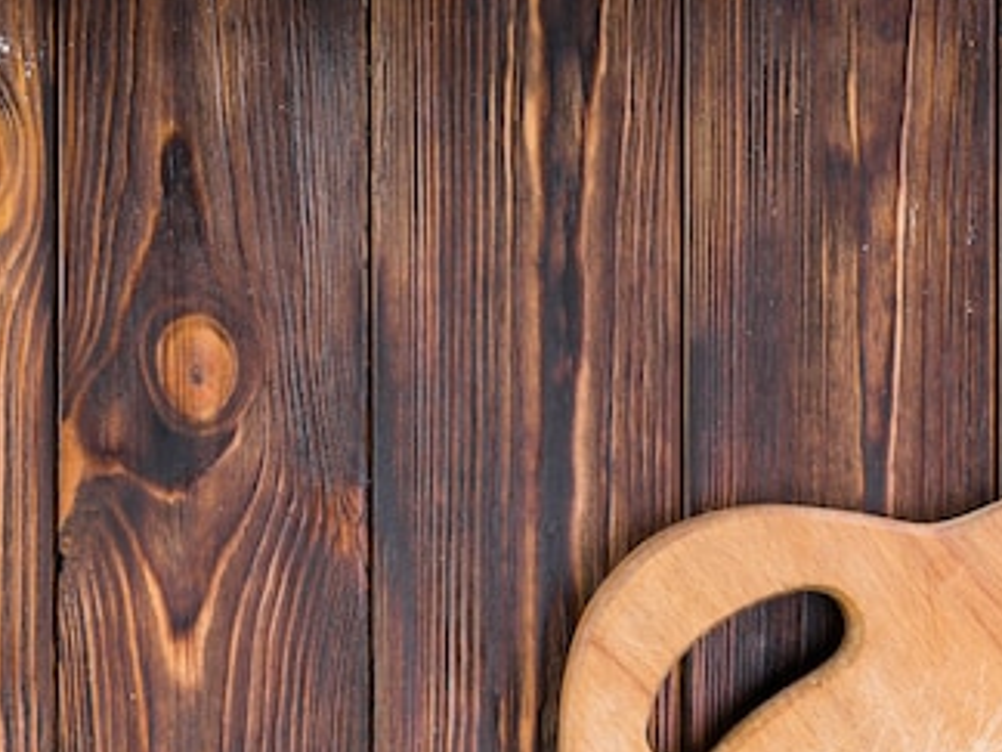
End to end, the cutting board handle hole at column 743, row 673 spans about 8.9 cm.
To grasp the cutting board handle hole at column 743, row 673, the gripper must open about 3.4 cm.
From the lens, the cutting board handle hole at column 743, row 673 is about 106.0 cm away.
